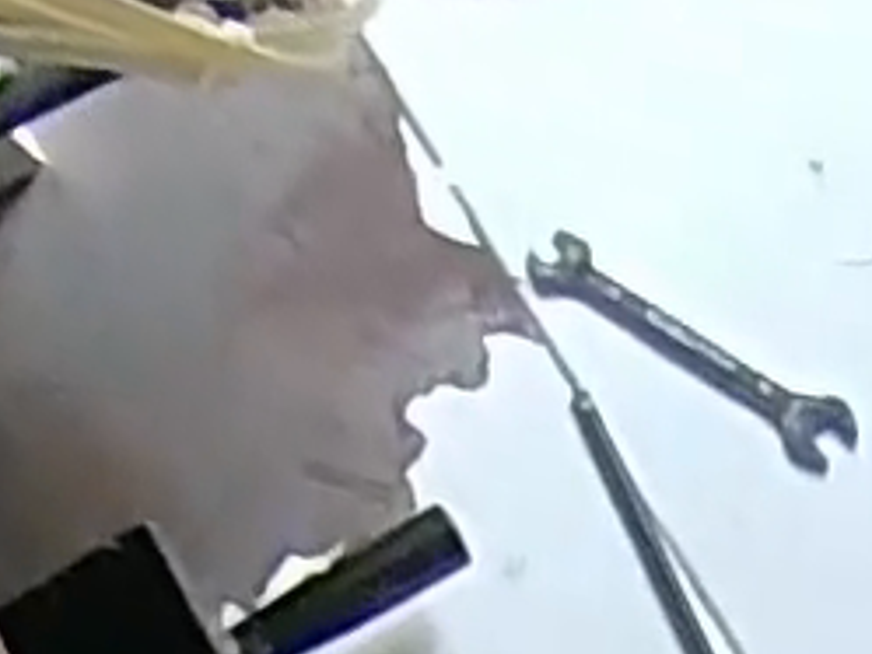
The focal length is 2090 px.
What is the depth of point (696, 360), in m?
0.753
